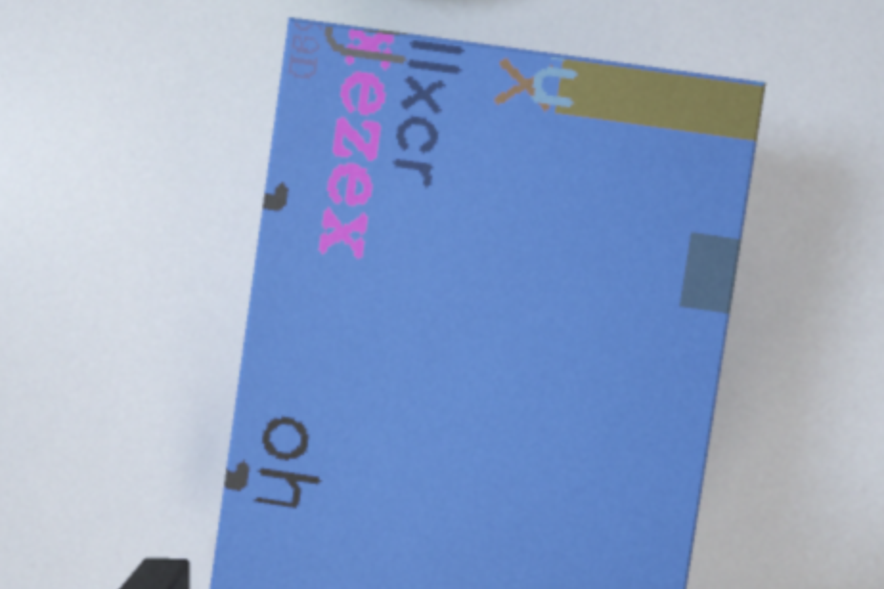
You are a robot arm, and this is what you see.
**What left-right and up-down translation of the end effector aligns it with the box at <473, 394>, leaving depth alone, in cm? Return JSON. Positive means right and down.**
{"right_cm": 1.0, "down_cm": -4.9}

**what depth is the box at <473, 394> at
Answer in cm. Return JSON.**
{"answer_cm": 9.3}

